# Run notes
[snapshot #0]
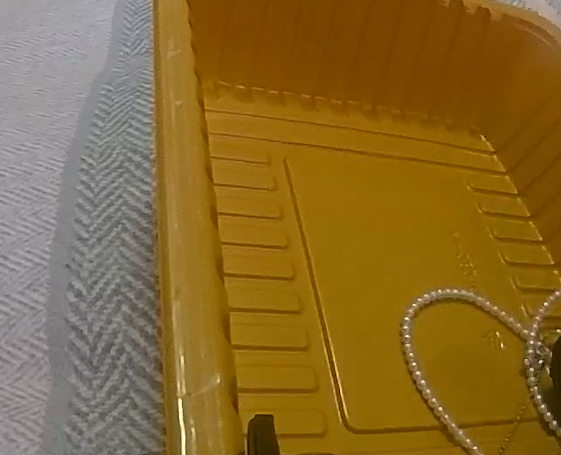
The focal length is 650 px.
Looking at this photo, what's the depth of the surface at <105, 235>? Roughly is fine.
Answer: The photo places the surface at <105, 235> at a depth of 304 mm.
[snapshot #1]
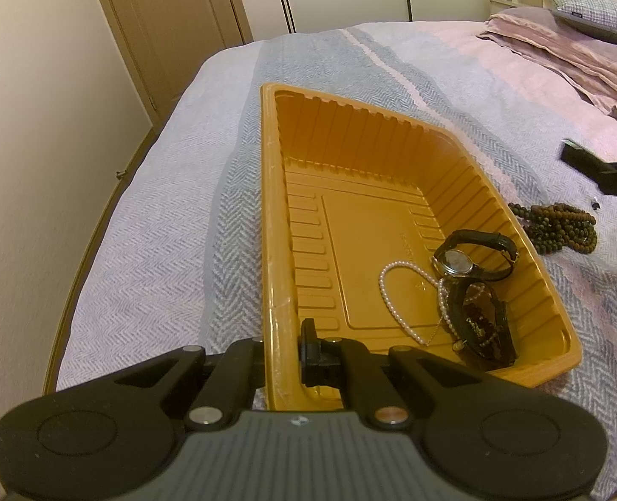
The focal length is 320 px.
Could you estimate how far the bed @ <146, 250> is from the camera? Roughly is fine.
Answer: The depth at the bed @ <146, 250> is 311 mm.
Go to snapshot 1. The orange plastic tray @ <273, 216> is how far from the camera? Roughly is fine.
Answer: The distance between the lens and the orange plastic tray @ <273, 216> is 160 mm.
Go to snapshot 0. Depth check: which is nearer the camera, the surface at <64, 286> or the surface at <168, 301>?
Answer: Between the surface at <64, 286> and the surface at <168, 301>, the lens is nearest to the surface at <168, 301>.
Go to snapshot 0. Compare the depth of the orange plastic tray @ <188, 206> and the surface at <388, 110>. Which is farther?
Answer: Checking the orange plastic tray @ <188, 206> against the surface at <388, 110>, the farther from the camera turns out to be the surface at <388, 110>.
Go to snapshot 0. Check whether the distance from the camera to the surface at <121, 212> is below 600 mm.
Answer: Yes
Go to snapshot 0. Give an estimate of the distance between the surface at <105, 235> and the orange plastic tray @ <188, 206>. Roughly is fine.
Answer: Straight-line distance, the surface at <105, 235> to the orange plastic tray @ <188, 206>: 157 mm.
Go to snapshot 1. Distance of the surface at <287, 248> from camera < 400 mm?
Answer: Yes
